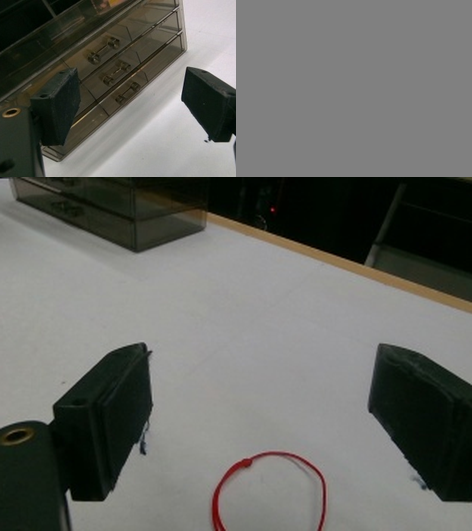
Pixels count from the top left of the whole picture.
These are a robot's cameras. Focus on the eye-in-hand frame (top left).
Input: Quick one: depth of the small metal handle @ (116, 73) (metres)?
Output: 0.181 metres
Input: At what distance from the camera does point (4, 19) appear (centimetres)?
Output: 83.2 centimetres
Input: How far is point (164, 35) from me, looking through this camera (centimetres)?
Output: 20.2 centimetres
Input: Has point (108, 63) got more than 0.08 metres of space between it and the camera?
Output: yep
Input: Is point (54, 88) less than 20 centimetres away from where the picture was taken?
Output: yep
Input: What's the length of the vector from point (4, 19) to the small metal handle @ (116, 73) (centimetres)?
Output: 93.2 centimetres
